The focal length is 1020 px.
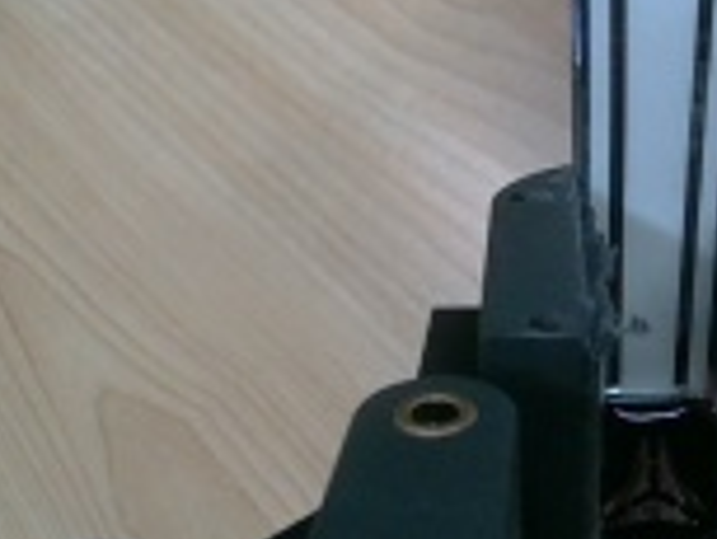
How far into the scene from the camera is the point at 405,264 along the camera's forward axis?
233 millimetres

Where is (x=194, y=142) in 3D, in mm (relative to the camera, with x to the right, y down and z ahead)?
(-41, -33, 275)

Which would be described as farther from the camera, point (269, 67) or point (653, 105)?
point (269, 67)

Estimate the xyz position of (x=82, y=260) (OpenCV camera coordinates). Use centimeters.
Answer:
(-6.5, -0.3, 26.9)

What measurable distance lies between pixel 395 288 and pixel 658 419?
143 millimetres

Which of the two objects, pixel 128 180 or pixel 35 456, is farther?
pixel 128 180

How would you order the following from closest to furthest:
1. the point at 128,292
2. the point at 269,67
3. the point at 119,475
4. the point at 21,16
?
the point at 119,475 → the point at 128,292 → the point at 269,67 → the point at 21,16

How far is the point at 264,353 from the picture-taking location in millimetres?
236

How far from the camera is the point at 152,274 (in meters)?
0.258

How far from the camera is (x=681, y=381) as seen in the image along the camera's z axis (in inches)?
3.53

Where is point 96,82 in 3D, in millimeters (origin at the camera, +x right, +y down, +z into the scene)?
(-70, -52, 299)

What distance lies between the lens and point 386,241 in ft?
0.781

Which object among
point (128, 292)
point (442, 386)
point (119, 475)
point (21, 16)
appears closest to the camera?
point (442, 386)

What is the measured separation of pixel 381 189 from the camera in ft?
0.805

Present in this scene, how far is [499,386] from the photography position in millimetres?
76

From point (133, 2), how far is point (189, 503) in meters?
0.155

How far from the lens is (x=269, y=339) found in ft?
0.778

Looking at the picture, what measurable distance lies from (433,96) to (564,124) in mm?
36

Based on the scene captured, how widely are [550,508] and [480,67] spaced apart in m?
0.188

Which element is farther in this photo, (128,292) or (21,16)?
(21,16)

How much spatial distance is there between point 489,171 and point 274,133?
0.196 feet

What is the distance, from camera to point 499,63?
25.1cm

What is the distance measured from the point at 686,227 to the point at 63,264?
20.9 centimetres
